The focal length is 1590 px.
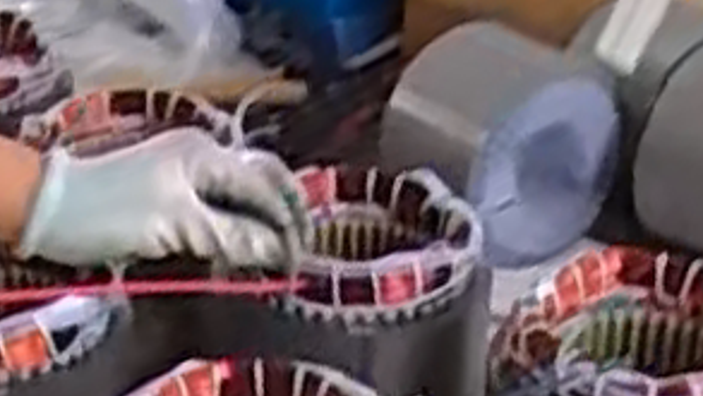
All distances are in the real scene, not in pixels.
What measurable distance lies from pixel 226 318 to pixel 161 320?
3.5cm

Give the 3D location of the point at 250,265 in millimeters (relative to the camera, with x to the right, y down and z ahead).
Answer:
(-54, 36, 847)

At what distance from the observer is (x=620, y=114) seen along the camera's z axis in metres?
1.221

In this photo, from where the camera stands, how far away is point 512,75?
1.212 m

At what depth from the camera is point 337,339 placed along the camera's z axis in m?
0.875

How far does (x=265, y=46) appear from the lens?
1612mm

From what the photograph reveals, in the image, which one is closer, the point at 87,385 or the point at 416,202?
the point at 87,385

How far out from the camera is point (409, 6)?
1645 mm

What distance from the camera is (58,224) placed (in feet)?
2.704

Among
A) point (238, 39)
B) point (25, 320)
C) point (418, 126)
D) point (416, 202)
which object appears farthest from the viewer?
point (238, 39)

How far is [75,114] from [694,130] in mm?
461

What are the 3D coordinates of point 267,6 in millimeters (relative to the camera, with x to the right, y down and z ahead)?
(-85, -195, 1622)

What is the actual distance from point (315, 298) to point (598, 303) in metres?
0.154

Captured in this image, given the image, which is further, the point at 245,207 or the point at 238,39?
the point at 238,39

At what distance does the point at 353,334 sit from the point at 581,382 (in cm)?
15.6

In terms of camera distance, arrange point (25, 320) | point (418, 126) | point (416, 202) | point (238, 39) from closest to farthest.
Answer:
point (25, 320)
point (416, 202)
point (418, 126)
point (238, 39)

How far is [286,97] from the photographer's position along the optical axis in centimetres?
154.6

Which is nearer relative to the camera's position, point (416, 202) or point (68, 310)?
point (68, 310)

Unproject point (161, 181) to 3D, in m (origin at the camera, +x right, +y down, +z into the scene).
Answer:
(-0.097, -0.009, 0.815)

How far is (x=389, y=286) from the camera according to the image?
86.4cm

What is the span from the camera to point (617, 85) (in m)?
1.226

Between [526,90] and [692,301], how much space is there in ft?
1.219

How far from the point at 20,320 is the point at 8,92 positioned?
402 millimetres
